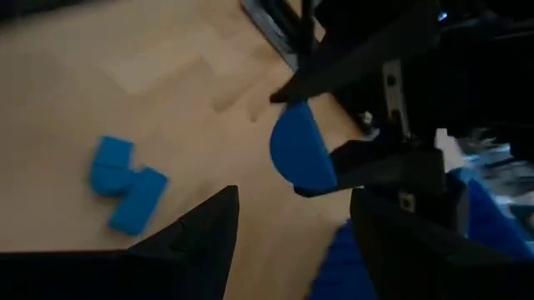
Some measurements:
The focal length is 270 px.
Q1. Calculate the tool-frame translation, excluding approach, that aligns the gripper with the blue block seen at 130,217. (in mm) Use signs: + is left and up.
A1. (138, -88)

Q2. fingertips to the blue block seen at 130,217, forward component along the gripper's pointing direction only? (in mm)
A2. 113

